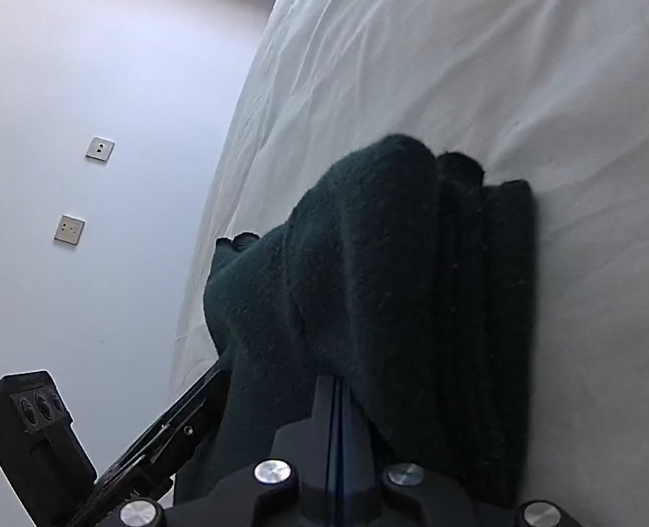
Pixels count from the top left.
[request] Of pixel <172, 142> and the sweater at <403, 277>, is the latter farther from the camera? True or false?
[reply] False
[request] Where along the depth axis is pixel <464, 398>, counting from the camera? Report lengths in cm. Round it.
[reply] 9 centimetres
[request] Range to pixel <558, 512>? Report lengths in cm. Round it.
[reply] 6 centimetres
[request] depth from camera for pixel <551, 258>
Report lengths in cm. Round it.
[reply] 9 centimetres
[request] how far is it the sweater at <403, 277> to pixel <464, 398>
Report lengths in cm. Round it.
[reply] 3 centimetres
[request] How much extra distance from the camera does pixel <180, 68> have compared with pixel <443, 432>? Report lengths in cm. Round it.
[reply] 157 centimetres
